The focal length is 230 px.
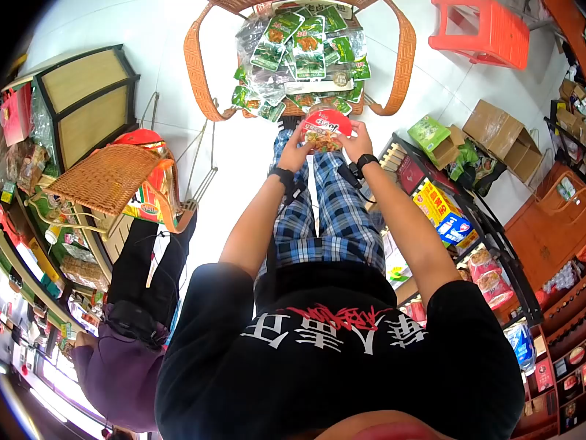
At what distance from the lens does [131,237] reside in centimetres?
112.8

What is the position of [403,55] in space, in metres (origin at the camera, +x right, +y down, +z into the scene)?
(0.242, -0.389, 0.374)

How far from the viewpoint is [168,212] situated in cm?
70.9

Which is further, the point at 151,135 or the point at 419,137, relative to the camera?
the point at 419,137

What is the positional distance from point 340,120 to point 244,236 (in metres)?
0.391

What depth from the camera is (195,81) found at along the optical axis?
43.7 centimetres

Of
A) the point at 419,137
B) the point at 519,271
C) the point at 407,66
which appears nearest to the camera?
the point at 407,66

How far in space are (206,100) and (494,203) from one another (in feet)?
6.095

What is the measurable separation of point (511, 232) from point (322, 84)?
209.2 centimetres

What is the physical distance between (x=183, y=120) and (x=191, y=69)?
2.655 ft

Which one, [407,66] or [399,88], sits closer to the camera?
[407,66]

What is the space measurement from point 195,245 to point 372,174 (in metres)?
1.391

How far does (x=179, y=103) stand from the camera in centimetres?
101.7

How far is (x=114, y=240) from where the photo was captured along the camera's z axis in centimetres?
117.3

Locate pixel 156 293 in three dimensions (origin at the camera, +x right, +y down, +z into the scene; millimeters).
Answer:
(-686, 350, 924)

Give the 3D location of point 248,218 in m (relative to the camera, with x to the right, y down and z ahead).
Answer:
(-0.089, -0.003, 0.440)

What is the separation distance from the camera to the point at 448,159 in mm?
962

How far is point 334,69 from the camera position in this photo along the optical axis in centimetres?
56.0

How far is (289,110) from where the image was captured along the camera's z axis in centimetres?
70.5

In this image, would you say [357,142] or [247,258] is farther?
[357,142]

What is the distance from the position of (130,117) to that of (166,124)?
253 mm

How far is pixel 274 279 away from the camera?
0.521 meters

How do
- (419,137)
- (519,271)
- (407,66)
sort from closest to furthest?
(407,66) → (519,271) → (419,137)
